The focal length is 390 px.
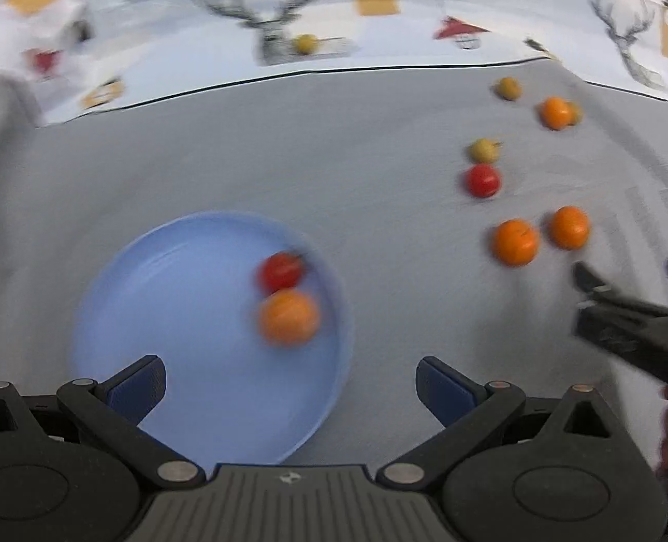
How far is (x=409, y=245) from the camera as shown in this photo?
301 millimetres

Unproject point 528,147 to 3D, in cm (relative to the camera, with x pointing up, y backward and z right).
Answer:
(12.6, -35.0, 20.6)

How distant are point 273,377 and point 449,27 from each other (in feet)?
1.592

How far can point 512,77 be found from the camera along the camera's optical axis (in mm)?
395

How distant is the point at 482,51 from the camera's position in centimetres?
41.2

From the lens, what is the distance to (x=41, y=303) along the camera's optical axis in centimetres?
26.6

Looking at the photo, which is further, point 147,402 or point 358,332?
point 358,332

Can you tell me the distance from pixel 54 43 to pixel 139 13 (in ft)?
0.416

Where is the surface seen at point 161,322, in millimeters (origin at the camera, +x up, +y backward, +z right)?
(-38, -262, -126)

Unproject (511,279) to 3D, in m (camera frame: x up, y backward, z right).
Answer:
(-0.007, -0.286, 0.143)

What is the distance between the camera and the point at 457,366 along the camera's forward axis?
0.835 ft

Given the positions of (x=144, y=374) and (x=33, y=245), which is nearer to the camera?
(x=144, y=374)

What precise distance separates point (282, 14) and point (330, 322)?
1.427ft

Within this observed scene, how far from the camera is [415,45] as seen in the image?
42.3cm

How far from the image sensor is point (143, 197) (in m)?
0.317

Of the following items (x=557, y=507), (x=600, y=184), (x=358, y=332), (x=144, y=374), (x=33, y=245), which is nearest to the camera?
(x=557, y=507)

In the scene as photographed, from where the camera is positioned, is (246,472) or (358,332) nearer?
(246,472)

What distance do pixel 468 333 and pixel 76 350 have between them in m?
0.284

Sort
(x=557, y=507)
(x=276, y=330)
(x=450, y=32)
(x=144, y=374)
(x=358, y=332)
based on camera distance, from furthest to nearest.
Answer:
(x=450, y=32), (x=358, y=332), (x=276, y=330), (x=144, y=374), (x=557, y=507)

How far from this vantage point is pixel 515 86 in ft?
1.208

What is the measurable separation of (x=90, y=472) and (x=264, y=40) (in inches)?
20.07

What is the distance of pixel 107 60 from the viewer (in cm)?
42.2

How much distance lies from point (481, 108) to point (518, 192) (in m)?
0.115
